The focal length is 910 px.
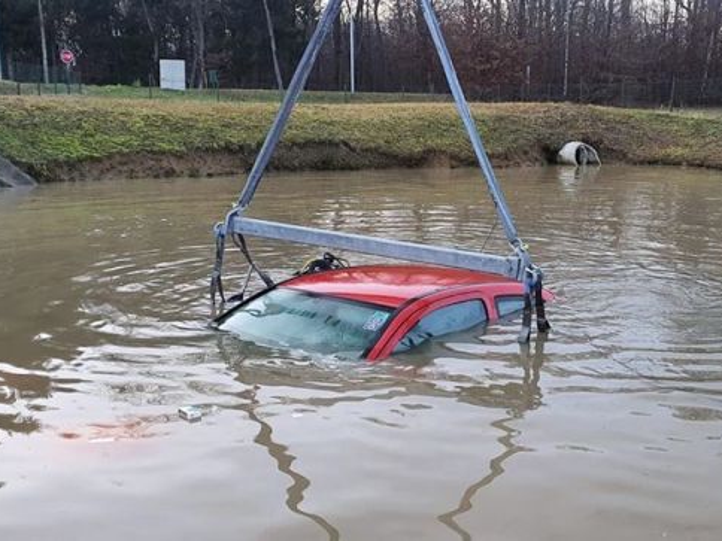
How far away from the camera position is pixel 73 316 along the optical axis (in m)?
8.76

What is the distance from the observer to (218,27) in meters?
65.3

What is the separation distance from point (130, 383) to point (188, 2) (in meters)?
55.2

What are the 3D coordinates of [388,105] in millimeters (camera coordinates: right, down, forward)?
(1094, -6499, 35632)

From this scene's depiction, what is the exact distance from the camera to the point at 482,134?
33.4 m

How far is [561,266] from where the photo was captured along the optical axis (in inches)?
463

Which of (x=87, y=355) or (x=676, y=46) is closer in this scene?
(x=87, y=355)

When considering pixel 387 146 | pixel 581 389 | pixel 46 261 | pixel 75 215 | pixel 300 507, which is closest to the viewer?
pixel 300 507

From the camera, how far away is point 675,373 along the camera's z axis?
696cm

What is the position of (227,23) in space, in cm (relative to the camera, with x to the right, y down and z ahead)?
(-931, -1736, 6440)

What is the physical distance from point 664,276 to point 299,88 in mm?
5448

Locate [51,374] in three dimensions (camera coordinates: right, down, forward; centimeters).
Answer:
(-230, 78, 692)

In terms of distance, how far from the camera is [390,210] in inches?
715

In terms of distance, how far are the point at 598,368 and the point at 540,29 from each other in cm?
5412

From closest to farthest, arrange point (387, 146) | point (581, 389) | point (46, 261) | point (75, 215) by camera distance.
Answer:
point (581, 389)
point (46, 261)
point (75, 215)
point (387, 146)

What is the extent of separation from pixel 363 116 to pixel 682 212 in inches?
629

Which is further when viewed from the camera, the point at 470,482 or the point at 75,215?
the point at 75,215

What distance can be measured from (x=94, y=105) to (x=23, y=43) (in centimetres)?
3736

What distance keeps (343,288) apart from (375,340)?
64 centimetres

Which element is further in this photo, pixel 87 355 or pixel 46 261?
pixel 46 261

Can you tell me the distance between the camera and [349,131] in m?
30.6

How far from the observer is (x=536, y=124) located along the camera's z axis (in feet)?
114

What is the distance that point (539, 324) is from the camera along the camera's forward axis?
7665 mm
